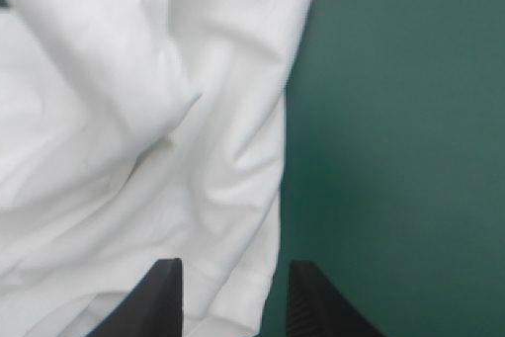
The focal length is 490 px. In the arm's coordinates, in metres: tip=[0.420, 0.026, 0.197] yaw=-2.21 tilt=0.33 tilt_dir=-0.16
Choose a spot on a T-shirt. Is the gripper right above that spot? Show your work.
T-shirt: at (91, 150)
Going straight down, the gripper lands at: (266, 222)
Error right in the picture ≈ -0.080 m
Error up in the picture ≈ 0.031 m
Picture right, in the arm's axes = (cos(yaw), sin(yaw)) = (cos(-2.21), sin(-2.21)) = (-0.597, -0.803)
Picture up, in the arm's axes = (-sin(yaw), cos(yaw)) = (0.803, -0.597)
Move = error right × picture right + error up × picture up = -0.080 × (-0.597, -0.803) + 0.031 × (0.803, -0.597) = (0.073, 0.046) m
Goal = tip + move = (0.420, 0.026) + (0.073, 0.046) = (0.493, 0.072) m
Length of the move = √(0.073² + 0.046²) = 0.086 m
Lined up (within 0.02 m)? 0.086 ≥ 0.02, so no
